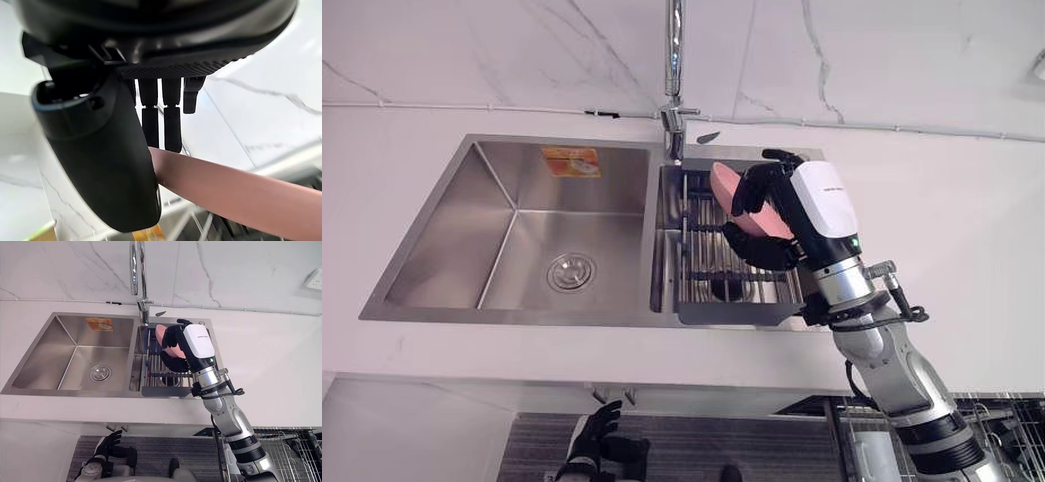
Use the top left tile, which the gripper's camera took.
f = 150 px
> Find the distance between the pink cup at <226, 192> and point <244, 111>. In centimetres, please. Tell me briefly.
It's about 40.2cm.
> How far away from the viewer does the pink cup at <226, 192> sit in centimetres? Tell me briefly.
Approximately 7.4cm.
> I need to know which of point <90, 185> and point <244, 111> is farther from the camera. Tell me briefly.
Point <244, 111> is further away.
